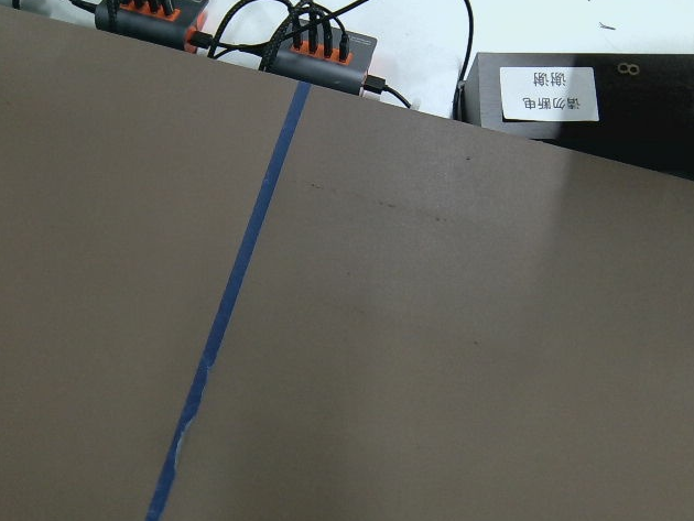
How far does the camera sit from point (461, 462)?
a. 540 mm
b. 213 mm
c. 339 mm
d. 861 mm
c. 339 mm

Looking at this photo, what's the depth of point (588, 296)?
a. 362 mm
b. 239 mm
a. 362 mm

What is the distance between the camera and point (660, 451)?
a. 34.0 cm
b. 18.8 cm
a. 34.0 cm

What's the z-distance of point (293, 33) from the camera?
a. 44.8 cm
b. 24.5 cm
a. 44.8 cm

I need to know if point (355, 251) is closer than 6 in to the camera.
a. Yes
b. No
b. No

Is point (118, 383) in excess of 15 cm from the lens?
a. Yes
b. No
a. Yes

